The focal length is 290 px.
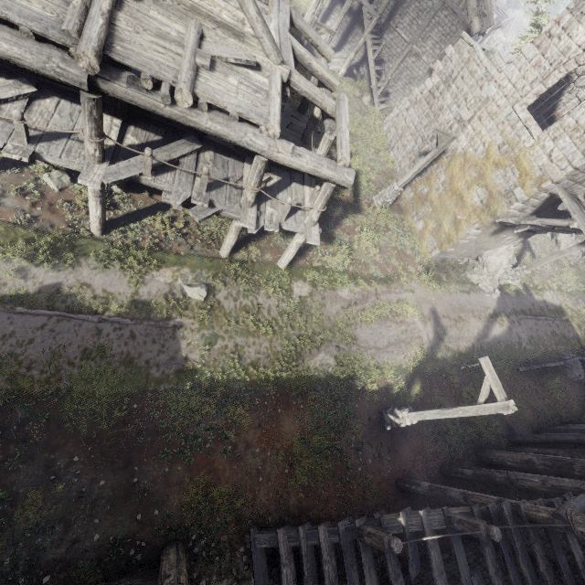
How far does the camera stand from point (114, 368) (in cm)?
834

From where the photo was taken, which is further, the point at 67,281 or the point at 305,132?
the point at 305,132

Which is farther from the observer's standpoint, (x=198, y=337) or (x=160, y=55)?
(x=198, y=337)

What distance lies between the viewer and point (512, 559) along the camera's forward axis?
700 centimetres

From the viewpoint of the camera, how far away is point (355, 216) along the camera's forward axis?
16.8 metres

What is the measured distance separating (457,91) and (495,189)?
23.6 feet

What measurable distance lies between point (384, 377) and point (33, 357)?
11.9 metres

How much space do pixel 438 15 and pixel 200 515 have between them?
31.1 metres

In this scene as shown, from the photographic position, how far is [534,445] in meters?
14.4

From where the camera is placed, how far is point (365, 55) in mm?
24094

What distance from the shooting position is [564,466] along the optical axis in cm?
1010

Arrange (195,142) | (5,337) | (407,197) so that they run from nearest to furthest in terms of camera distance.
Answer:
(5,337) → (195,142) → (407,197)

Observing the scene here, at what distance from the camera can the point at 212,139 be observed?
392 inches

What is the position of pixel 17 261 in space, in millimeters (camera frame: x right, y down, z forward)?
(-7799, -869, 8305)

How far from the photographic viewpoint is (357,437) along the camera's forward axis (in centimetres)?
1081

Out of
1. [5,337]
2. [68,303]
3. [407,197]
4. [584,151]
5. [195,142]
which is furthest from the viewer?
[407,197]

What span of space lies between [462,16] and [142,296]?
27.0 m

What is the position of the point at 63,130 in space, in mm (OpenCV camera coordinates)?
(-6094, -4318, 7785)

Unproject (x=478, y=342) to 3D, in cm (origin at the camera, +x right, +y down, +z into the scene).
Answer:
(1008, 270, 1585)

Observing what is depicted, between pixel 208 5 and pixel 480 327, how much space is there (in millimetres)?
18023

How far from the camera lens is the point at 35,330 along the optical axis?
7879 mm

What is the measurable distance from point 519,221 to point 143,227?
1646 centimetres
